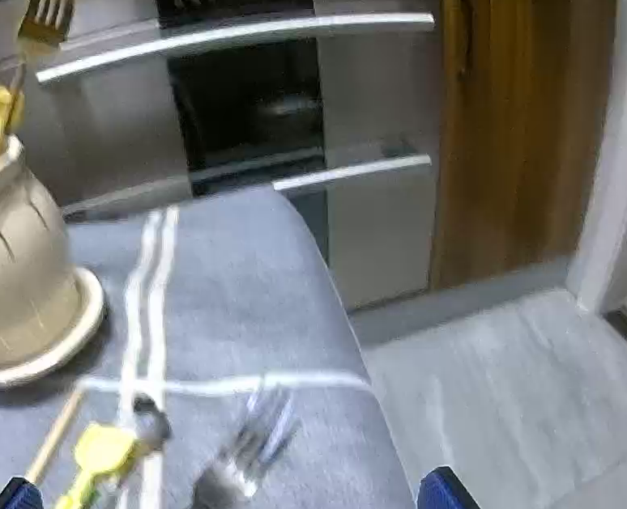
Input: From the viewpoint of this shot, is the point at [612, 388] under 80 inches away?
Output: yes
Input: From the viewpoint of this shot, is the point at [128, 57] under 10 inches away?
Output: no
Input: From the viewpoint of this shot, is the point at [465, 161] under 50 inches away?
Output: yes
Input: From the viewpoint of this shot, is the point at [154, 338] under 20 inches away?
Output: yes
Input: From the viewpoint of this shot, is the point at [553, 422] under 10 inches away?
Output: no
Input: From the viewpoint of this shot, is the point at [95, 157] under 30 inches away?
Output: yes
